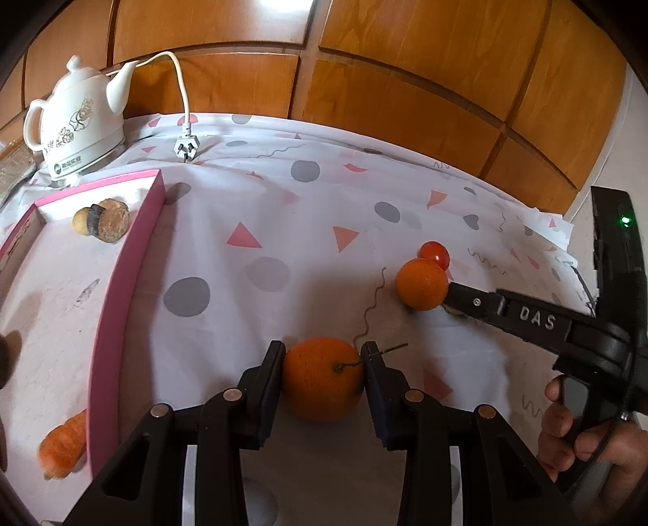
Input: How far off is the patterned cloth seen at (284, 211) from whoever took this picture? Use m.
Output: 0.211
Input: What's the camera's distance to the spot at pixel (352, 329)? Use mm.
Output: 151
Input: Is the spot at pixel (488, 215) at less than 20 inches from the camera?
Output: Yes
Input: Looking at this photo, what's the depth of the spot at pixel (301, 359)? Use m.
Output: 0.102
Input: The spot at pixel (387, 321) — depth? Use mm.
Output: 161
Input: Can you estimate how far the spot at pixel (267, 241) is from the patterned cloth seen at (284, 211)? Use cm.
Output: 4.5
